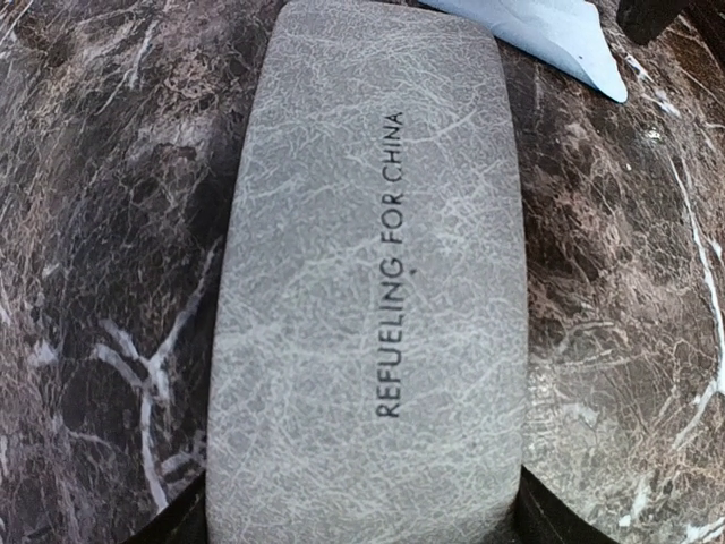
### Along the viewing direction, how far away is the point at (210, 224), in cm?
11.9

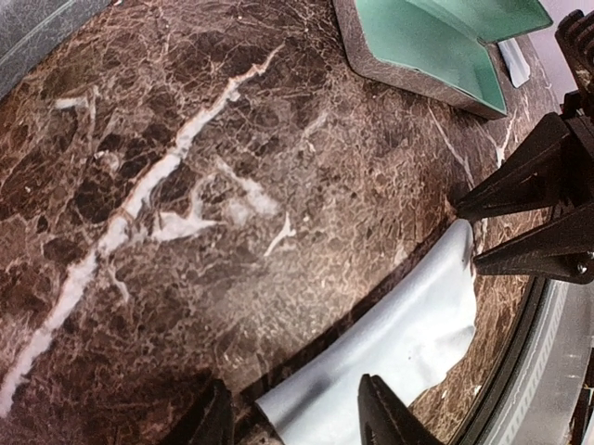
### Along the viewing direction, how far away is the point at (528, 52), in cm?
35.1

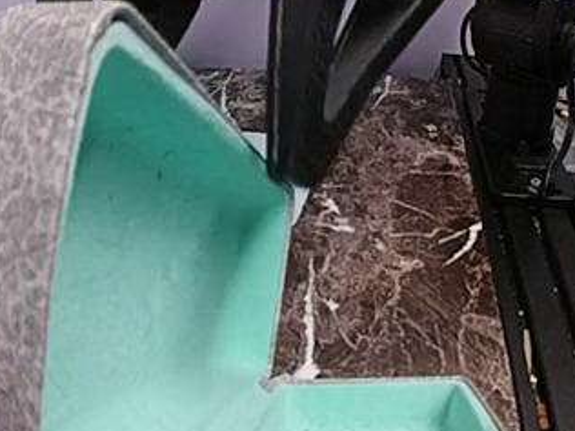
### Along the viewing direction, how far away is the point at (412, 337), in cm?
34.6

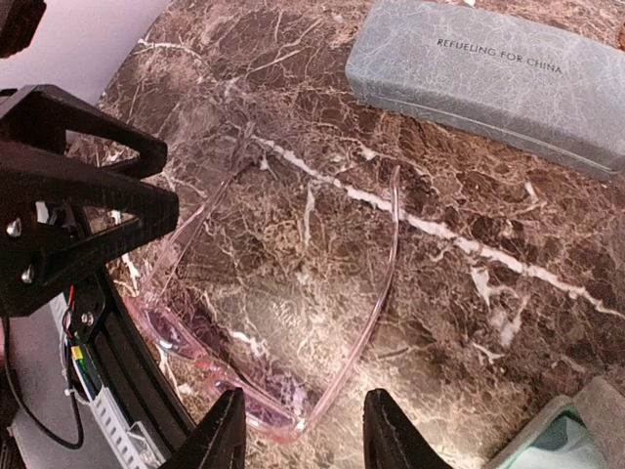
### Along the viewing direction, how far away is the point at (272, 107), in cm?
22.7

